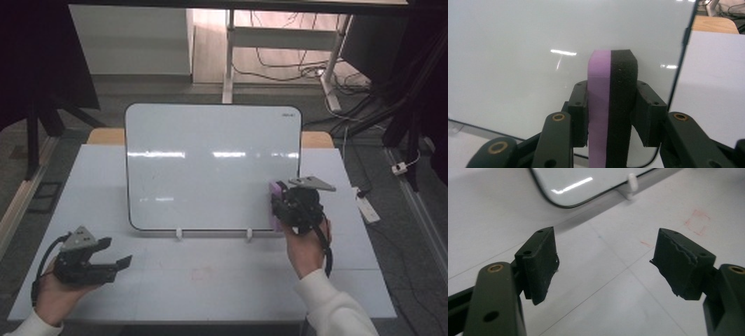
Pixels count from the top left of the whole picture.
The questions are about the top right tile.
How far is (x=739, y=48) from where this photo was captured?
291 millimetres

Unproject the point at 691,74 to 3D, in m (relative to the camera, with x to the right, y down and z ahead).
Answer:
(0.168, -0.016, 0.264)

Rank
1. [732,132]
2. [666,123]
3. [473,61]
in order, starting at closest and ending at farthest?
[666,123] < [473,61] < [732,132]

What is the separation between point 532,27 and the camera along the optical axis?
0.145 metres

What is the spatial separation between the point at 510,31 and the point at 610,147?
144 millimetres

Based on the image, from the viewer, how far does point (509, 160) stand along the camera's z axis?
0.165 ft

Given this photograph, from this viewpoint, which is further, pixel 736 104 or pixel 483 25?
pixel 736 104

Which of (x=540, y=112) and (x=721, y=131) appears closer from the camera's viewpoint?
(x=540, y=112)

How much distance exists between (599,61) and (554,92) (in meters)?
0.086

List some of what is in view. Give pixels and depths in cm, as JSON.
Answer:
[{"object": "eraser", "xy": [611, 105], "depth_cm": 8.9}]

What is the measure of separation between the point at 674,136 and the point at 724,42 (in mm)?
346

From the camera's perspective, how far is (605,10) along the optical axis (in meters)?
0.127

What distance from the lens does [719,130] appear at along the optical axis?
0.685ft

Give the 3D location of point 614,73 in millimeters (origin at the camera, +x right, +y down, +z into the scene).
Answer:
(10, -5, 85)

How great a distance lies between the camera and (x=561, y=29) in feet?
0.455

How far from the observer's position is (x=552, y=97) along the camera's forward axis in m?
0.159

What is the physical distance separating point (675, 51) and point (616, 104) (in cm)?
7.6

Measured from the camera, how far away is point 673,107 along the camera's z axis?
23.2cm
